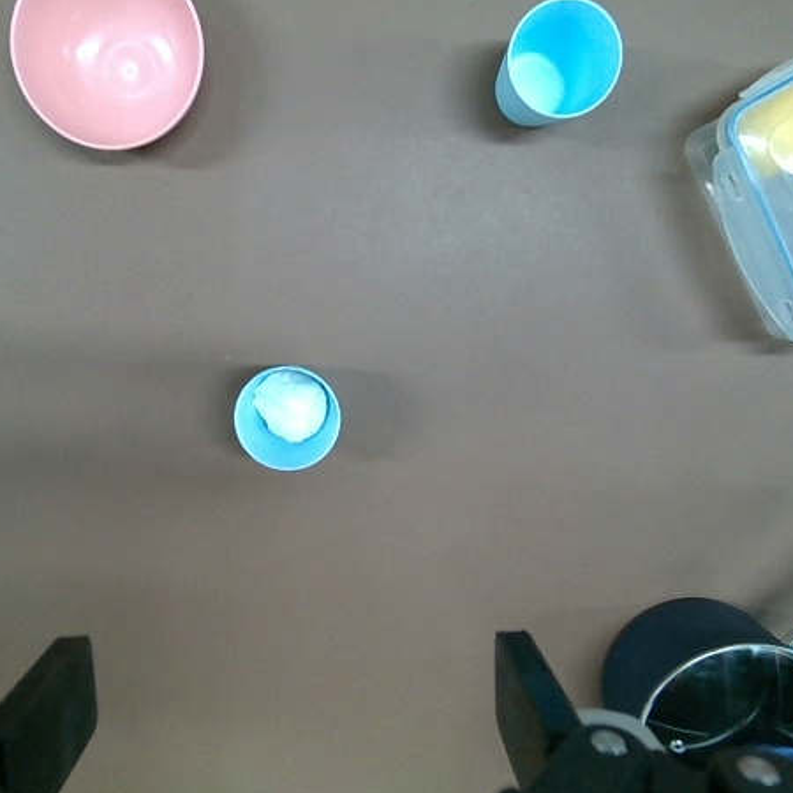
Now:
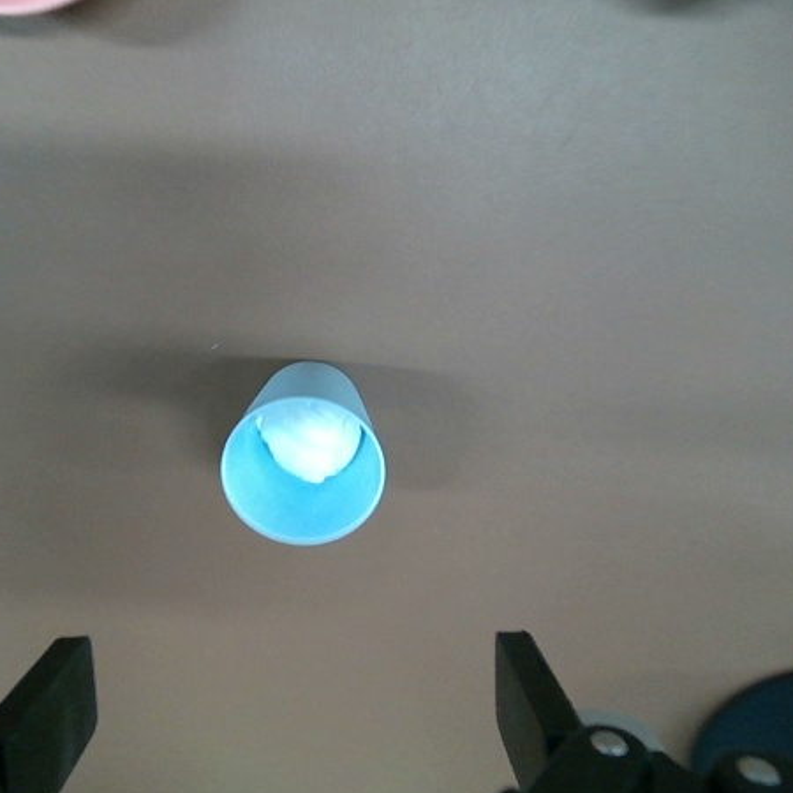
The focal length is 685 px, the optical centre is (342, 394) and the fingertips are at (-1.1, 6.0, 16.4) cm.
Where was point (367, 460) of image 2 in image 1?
[331, 426]
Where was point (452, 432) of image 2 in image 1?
[388, 416]
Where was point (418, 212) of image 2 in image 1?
[359, 264]
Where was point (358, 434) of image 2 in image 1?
[325, 405]
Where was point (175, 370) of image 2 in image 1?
[200, 375]
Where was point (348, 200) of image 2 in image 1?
[313, 258]
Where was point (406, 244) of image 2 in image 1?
[352, 285]
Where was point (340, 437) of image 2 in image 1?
[312, 412]
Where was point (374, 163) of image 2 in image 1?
[329, 234]
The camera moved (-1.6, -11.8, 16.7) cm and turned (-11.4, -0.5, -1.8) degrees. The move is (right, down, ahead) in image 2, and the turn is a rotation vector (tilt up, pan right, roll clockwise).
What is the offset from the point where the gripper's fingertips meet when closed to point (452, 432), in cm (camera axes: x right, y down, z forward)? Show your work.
In image 1: (388, 416)
Lens distortion: small
Without the rotation = (388, 416) rotated by (11.4, 0.5, 1.8) degrees = (396, 280)
Shift in y = 280 - 432 = -152 px
Pixels from centre = 280 - 394 = -114 px
Depth = (focal length * move down - pixels from centre * move ahead) / shift = (685 * (-11.8) - (-114) * 16.7) / (-152) = (-8083 - (-1903.8)) / (-152) = -6179.2 / (-152) = 40.7 cm
Right of the camera = (x - centre x) * depth / focal length = (452 - 342) * 40.7 / 685 = 6.5 cm
Down from the camera = (y - centre y) * depth / focal length = (432 - 394) * 40.7 / 685 = 2.3 cm
From the fingertips = (right, down, depth) - fingertips = (6.5, 2.3, 40.7) - (-1.1, 6.0, 16.4) = (7.6, -3.7, 24.3) cm
Would closing now pinch that exact spot? no
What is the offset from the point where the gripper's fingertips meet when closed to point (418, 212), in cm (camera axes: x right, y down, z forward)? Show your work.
In image 1: (359, 264)
Lens distortion: small
Without the rotation = (359, 264) rotated by (11.4, 0.5, 1.8) degrees = (373, 116)
Shift in y = 116 - 212 = -96 px
Pixels from centre = 116 - 394 = -278 px
Depth = (focal length * move down - pixels from centre * move ahead) / shift = (685 * (-11.8) - (-278) * 16.7) / (-96) = (-8083 - (-4642.6)) / (-96) = -3440.4 / (-96) = 35.8 cm
Right of the camera = (x - centre x) * depth / focal length = (418 - 342) * 35.8 / 685 = 4.0 cm
Down from the camera = (y - centre y) * depth / focal length = (212 - 394) * 35.8 / 685 = -9.5 cm
From the fingertips = (right, down, depth) - fingertips = (4.0, -9.5, 35.8) - (-1.1, 6.0, 16.4) = (5.1, -15.5, 19.4) cm
Would closing now pinch that exact spot? no
